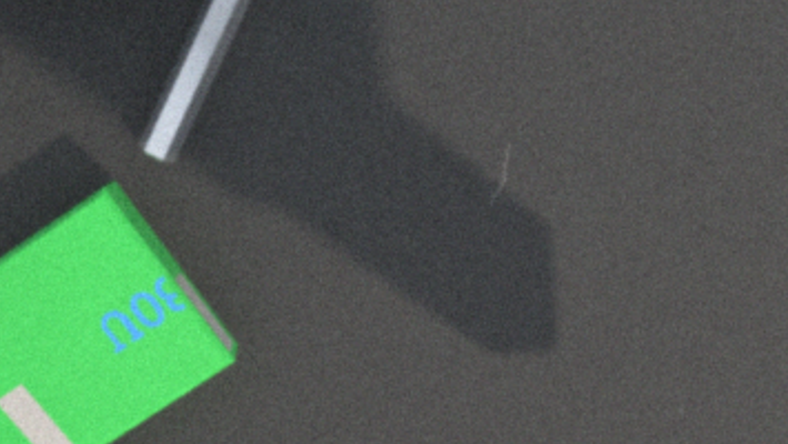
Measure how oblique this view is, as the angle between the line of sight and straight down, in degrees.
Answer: about 12 deg
